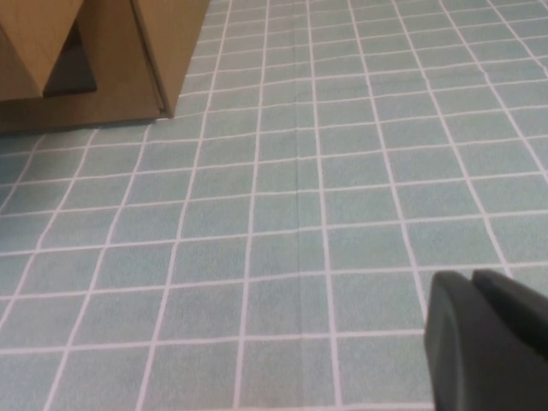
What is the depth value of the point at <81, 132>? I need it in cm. 44.8
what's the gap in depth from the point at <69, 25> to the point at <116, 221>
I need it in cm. 7.0
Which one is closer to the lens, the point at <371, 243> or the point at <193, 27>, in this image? point at <371, 243>
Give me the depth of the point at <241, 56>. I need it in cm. 52.1
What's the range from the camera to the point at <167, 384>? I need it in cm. 25.3
